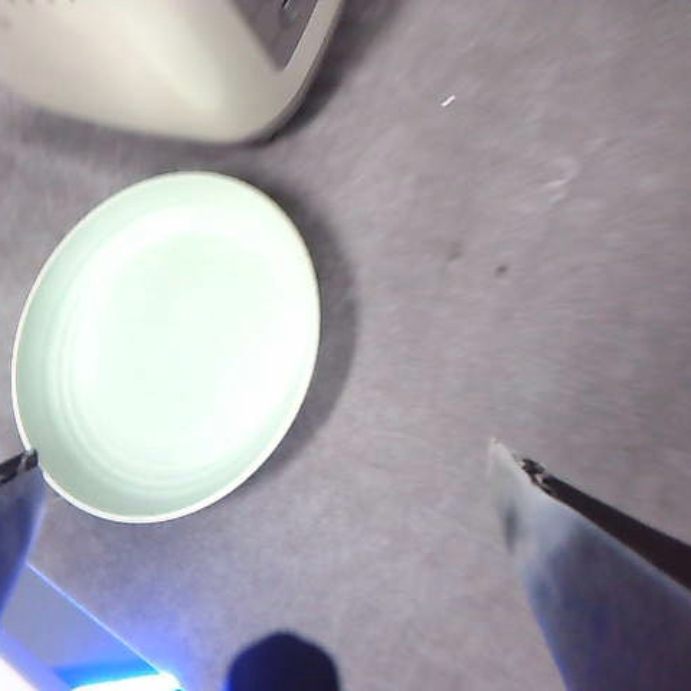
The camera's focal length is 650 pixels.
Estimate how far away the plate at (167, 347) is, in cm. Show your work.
True span ≈ 19.6 cm
Edge pixels: (85, 509), (247, 185)
Apparent span = √((247 - 85)² + (509 - 185)²) = 362 px
Distance = focal length · true span / apparent span = 650 · 19.6 / 362 = 35.2 cm
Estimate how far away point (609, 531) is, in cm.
9.7
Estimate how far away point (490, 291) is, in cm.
30.7
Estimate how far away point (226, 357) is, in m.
0.36
